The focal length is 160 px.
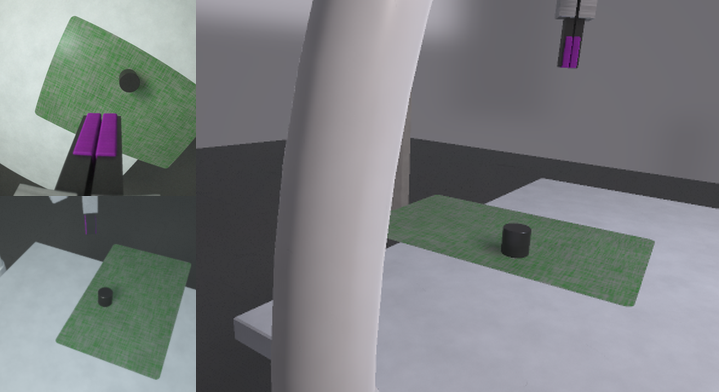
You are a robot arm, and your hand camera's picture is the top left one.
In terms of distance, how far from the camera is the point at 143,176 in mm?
1348

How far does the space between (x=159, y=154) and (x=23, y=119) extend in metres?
0.46

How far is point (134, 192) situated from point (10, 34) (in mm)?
1725

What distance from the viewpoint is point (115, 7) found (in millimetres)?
328

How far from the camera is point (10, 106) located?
46.4 cm

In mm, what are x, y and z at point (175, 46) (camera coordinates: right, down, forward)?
(188, -129, 345)

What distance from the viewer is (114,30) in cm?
35.1

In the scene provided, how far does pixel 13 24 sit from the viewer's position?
14.41 inches

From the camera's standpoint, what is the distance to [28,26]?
365mm

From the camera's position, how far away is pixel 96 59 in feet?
1.25

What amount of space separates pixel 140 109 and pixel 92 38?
0.22m

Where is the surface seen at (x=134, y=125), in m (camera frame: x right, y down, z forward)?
(0.102, 0.079, 0.441)

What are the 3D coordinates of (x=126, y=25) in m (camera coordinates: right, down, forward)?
(0.063, -0.170, 0.342)

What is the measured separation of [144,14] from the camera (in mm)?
326

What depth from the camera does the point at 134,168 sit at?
1.31 m
